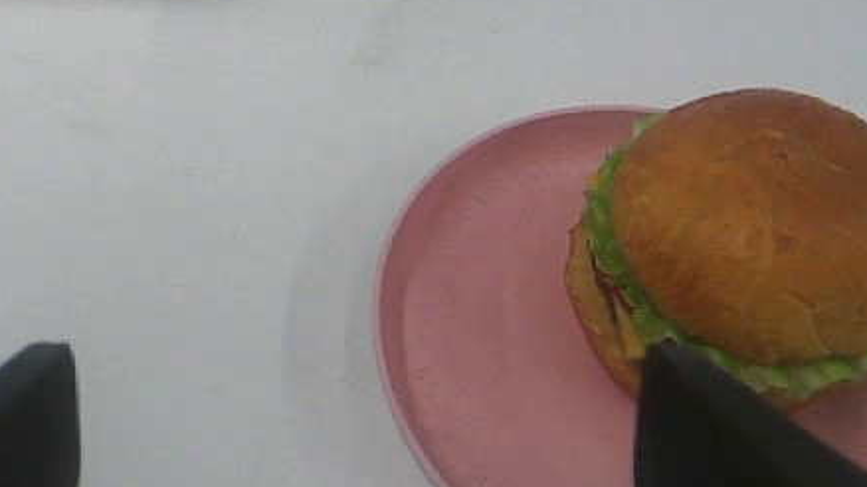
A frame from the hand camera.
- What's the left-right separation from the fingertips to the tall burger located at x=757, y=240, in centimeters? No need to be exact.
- About 13 cm right.
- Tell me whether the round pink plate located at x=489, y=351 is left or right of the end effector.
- For the round pink plate located at x=489, y=351, it's right.
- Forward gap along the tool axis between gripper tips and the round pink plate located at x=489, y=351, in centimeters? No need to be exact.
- About 23 cm along the axis.
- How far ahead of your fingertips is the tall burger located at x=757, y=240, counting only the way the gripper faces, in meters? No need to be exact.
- 0.18 m or so.
